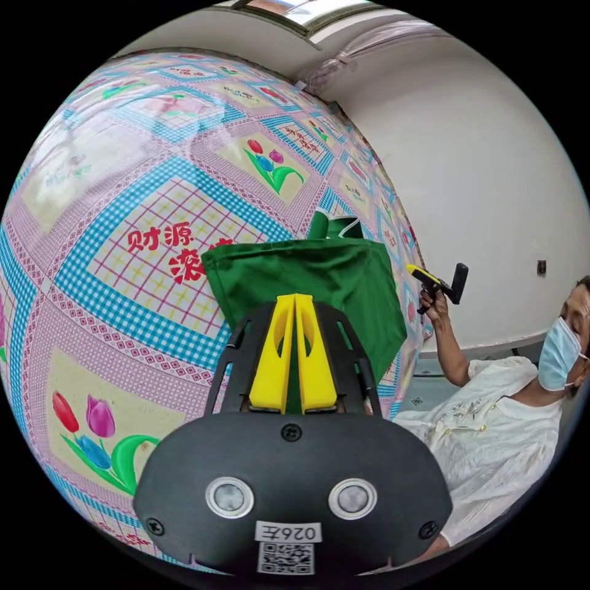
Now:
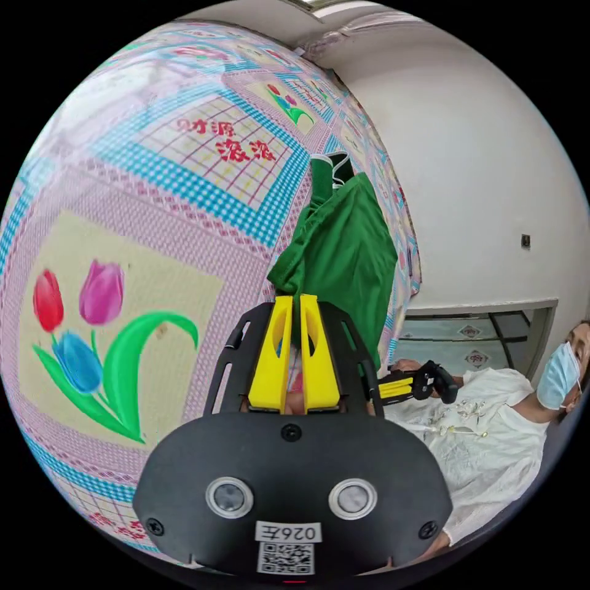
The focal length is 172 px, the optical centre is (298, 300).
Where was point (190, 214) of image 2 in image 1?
[149, 358]
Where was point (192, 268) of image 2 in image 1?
[159, 406]
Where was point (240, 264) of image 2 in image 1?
[199, 398]
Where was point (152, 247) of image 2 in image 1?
[125, 389]
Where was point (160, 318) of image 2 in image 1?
[142, 438]
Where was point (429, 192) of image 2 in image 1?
[441, 229]
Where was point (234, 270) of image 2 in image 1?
[194, 403]
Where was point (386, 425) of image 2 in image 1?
on the gripper
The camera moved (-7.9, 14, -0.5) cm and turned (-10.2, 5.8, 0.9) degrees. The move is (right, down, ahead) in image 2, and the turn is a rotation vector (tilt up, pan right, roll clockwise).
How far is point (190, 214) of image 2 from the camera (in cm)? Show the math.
In image 1: (149, 358)
Lens distortion: too large to triangulate
Estimated depth ≈ 15.3 cm
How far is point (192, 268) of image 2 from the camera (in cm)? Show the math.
In image 1: (159, 406)
Lens distortion: too large to triangulate
Estimated depth ≈ 15.6 cm
